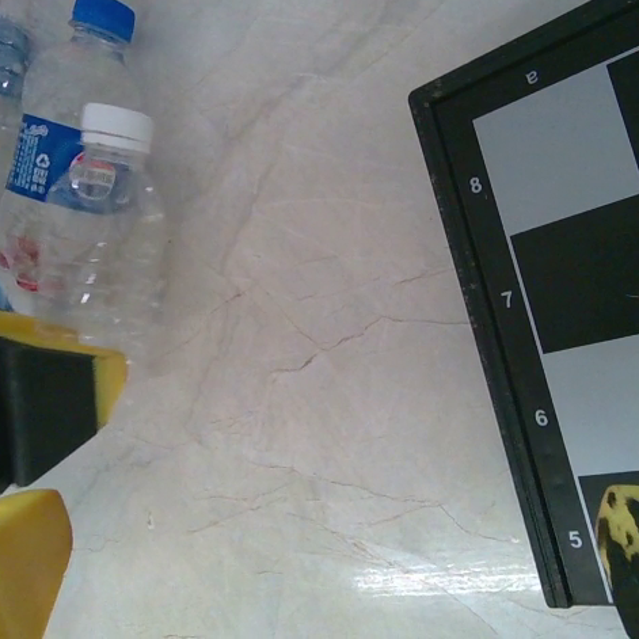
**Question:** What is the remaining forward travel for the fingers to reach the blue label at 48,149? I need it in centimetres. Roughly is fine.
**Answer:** 21

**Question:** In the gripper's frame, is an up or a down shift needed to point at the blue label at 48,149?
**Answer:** up

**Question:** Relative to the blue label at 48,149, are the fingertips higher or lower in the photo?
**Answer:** lower

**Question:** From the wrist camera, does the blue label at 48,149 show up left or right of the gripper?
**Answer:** left

